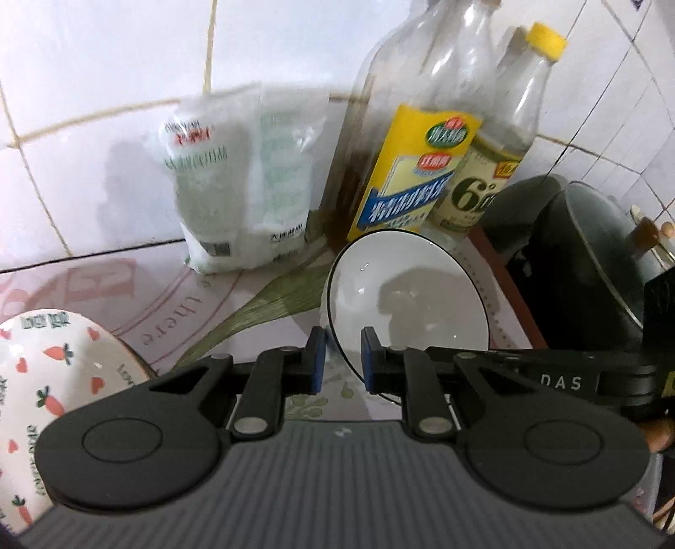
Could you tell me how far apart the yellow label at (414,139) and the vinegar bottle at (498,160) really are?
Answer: It comes to 10.0 cm.
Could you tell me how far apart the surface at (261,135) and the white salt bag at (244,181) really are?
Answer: It comes to 3.1 cm.
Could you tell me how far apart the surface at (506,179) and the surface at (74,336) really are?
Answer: It comes to 36.2 cm.
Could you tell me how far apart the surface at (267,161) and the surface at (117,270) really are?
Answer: It comes to 16.5 cm.
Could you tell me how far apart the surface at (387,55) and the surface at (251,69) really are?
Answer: It comes to 8.7 cm.
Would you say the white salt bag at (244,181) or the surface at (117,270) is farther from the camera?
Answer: The surface at (117,270), it's more distant.
